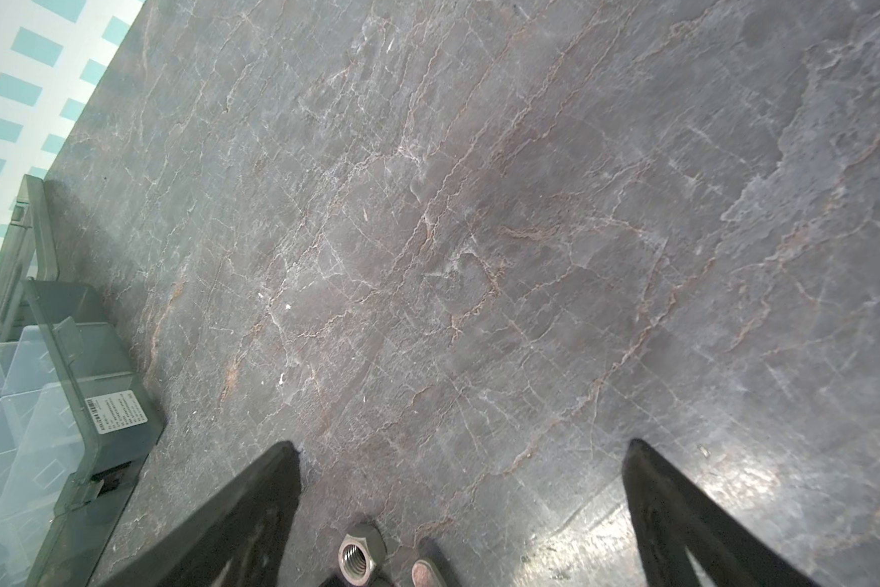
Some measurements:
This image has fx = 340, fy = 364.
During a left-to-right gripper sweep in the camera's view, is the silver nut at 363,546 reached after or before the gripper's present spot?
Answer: before
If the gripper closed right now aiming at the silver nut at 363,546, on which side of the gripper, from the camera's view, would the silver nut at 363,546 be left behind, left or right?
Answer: left
